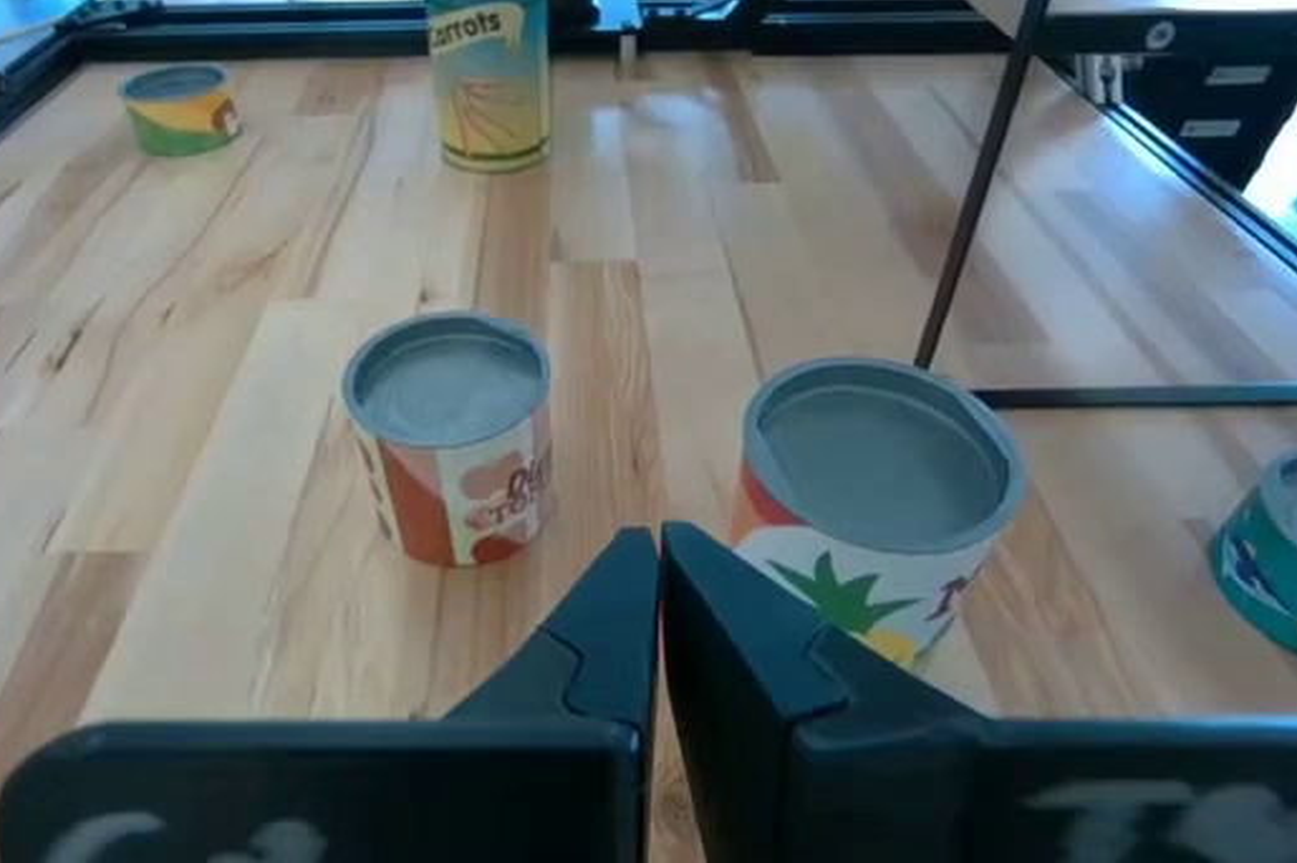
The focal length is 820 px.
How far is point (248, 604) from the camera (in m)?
0.259
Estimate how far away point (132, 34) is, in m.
0.610
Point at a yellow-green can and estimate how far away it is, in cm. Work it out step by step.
Location: (495, 92)
Opposite edges: (432, 65), (545, 62)
Size in the image = sqrt((545 - 432)**2 + (65 - 62)**2) = 113 px
True size ~ 6.2 cm
Depth = focal length * true size / size in the image = 820 * 6.2 / 113 = 45.0 cm
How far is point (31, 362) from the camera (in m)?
0.350
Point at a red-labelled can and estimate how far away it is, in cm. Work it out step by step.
Location: (445, 387)
Opposite edges: (444, 313), (452, 563)
Size in the image = sqrt((452 - 444)**2 + (563 - 313)**2) = 250 px
True size ~ 8.3 cm
Depth = focal length * true size / size in the image = 820 * 8.3 / 250 = 27.2 cm
